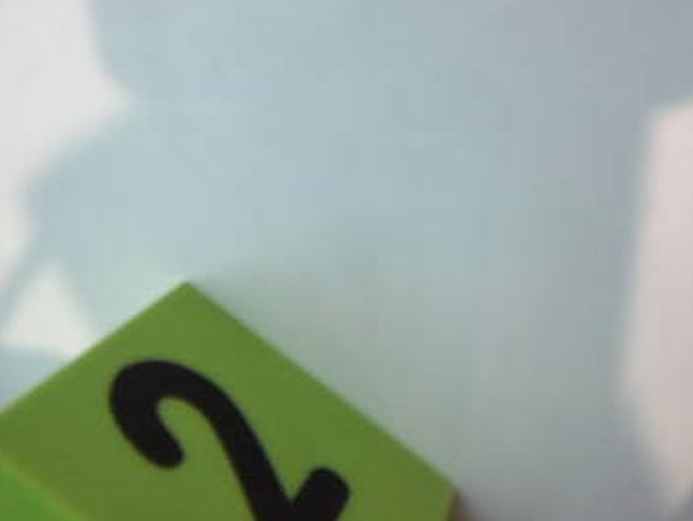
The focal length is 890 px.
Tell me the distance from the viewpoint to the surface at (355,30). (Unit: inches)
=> It's about 4.3 inches away.
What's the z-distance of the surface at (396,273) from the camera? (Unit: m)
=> 0.116 metres or so.
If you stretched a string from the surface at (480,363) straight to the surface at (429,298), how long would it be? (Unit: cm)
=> ~1.1 centimetres
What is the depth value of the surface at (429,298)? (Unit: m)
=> Around 0.116 metres.
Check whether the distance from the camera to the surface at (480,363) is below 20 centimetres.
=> yep
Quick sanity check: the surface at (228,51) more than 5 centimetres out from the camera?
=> yep
